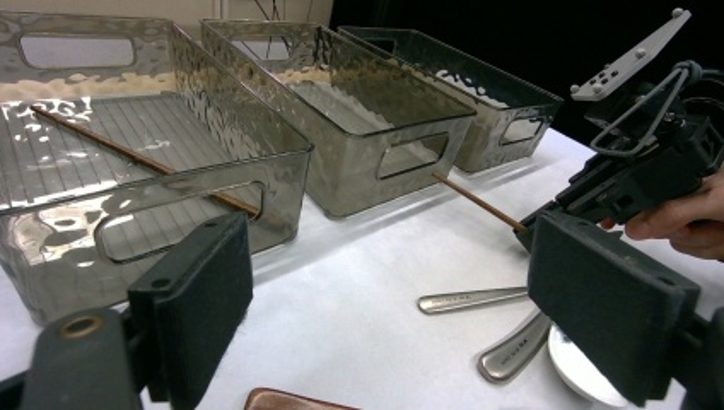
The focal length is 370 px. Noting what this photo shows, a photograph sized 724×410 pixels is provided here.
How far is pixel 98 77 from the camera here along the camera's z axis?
353 millimetres

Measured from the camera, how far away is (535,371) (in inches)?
8.78

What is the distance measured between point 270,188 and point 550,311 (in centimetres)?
16.6

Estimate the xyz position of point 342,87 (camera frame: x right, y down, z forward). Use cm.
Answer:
(-2.6, -15.7, 49.4)

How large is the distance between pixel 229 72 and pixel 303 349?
21.3 centimetres

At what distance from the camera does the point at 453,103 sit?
0.353 metres

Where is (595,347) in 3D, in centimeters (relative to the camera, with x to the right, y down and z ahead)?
(5.0, 3.1, 8.0)

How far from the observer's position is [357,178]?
0.905ft

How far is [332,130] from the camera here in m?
0.256

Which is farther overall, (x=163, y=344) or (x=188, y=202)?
(x=188, y=202)

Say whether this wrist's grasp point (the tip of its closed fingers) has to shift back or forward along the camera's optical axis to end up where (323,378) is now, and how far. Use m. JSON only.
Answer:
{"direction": "forward", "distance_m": 0.079}

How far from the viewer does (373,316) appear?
0.755 ft

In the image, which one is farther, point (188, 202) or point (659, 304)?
point (188, 202)

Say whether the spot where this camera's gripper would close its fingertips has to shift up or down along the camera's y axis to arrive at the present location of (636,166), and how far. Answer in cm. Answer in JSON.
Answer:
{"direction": "up", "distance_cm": 3.3}

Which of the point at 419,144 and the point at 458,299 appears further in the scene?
the point at 419,144

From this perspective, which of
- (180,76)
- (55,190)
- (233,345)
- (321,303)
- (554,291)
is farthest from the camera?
(180,76)

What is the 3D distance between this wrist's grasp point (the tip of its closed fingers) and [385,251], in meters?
0.168

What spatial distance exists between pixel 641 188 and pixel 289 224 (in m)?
0.232

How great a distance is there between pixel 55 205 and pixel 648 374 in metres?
0.196

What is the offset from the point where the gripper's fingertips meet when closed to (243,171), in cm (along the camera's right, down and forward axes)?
(-7.3, -2.5, 8.4)

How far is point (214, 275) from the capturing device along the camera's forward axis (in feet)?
0.240

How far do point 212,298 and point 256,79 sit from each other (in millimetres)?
283

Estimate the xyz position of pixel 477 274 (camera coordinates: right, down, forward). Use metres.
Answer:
(0.088, 0.052, 0.282)

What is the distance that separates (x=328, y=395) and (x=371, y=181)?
15.6 cm

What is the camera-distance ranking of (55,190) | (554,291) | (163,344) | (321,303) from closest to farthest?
(163,344) < (554,291) < (321,303) < (55,190)

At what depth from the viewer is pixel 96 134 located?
1.008ft

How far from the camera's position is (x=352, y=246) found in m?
0.276
